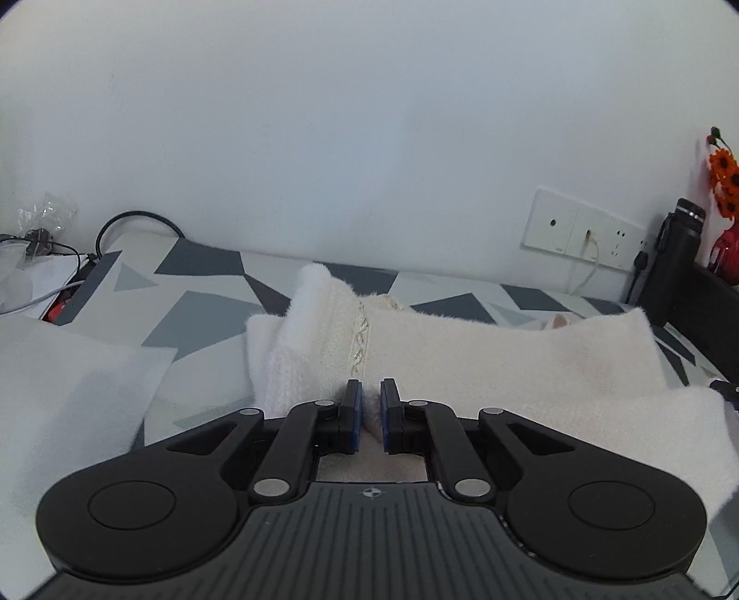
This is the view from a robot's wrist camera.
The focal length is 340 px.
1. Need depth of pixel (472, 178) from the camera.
16.3 inches
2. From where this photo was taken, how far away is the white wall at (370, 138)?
14.7 inches
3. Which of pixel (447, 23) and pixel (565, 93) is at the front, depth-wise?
Pixel (447, 23)
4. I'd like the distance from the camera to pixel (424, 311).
14.4 inches
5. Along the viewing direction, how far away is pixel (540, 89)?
14.1 inches
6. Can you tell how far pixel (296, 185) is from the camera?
15.4 inches
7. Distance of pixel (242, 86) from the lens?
12.5 inches
